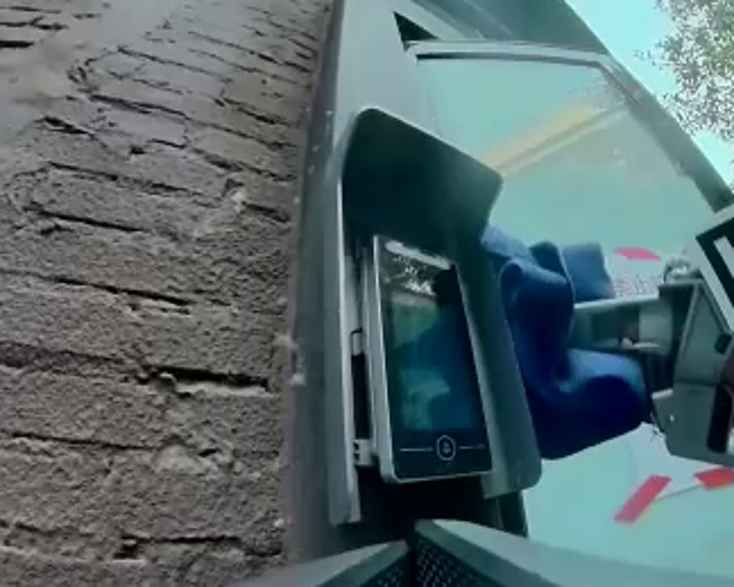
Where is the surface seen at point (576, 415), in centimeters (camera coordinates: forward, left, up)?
(19.7, -14.3, -8.0)

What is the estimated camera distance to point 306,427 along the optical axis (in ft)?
0.726

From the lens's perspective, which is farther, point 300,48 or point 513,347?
point 300,48

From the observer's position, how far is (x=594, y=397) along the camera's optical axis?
0.191 m

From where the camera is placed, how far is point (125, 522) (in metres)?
0.187

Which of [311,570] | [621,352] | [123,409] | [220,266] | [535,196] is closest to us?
[311,570]

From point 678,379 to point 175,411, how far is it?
354mm

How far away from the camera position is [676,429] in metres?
0.150

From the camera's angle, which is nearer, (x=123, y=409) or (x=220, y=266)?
(x=123, y=409)

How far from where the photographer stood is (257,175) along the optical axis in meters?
0.418

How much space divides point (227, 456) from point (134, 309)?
149mm

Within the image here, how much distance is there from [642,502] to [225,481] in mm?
521

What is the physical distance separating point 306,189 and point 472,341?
25.5 centimetres

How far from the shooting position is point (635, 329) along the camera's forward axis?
17.8cm

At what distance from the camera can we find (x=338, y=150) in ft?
0.778

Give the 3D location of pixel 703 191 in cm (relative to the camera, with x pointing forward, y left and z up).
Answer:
(61.9, -81.3, 29.7)

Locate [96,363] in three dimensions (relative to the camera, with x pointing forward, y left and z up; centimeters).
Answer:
(23.7, 21.7, -4.7)

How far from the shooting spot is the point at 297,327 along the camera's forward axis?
0.278m

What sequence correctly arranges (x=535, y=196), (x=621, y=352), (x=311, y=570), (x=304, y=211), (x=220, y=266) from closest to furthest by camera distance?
(x=311, y=570) → (x=621, y=352) → (x=220, y=266) → (x=304, y=211) → (x=535, y=196)

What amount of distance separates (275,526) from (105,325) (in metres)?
0.216

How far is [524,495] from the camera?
0.366 metres

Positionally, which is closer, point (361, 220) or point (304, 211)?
point (361, 220)

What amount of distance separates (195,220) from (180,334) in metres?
0.128
